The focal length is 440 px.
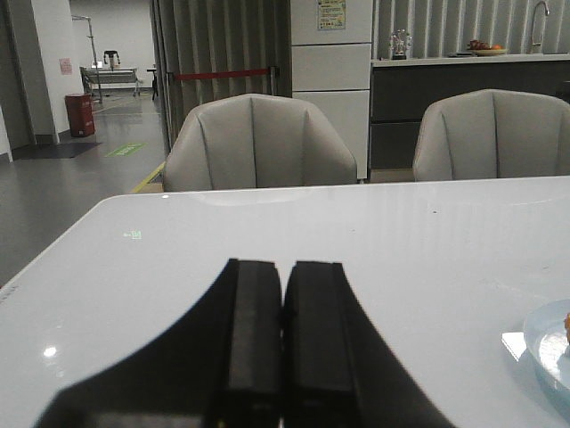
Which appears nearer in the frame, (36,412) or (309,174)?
(36,412)

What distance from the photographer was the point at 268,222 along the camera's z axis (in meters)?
0.75

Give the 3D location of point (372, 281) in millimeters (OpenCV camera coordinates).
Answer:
(107, 107, 541)

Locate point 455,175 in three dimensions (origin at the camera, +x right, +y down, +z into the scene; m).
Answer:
(0.424, -0.047, 1.095)

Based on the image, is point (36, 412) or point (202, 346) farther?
point (36, 412)

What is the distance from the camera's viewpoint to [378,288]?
52.3 centimetres

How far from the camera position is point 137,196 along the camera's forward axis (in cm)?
91.7

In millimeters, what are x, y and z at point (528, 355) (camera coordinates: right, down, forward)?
(220, 146, 400)

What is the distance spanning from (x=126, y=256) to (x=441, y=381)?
0.46 meters

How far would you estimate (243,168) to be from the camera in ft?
3.92

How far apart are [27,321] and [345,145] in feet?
2.73

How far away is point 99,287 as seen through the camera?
555 mm

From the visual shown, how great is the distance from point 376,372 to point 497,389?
35.0cm

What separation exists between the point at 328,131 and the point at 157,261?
26.41 inches

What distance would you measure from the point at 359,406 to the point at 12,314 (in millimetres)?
551

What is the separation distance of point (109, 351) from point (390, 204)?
1.779ft

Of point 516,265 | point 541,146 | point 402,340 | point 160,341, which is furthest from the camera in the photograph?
point 541,146

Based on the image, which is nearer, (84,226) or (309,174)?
(84,226)

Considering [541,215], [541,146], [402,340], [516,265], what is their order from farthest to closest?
[541,146], [541,215], [516,265], [402,340]

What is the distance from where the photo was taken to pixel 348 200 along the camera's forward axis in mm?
843

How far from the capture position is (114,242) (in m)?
0.69

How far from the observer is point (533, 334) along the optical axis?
0.42 m

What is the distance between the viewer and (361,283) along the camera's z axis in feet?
1.76
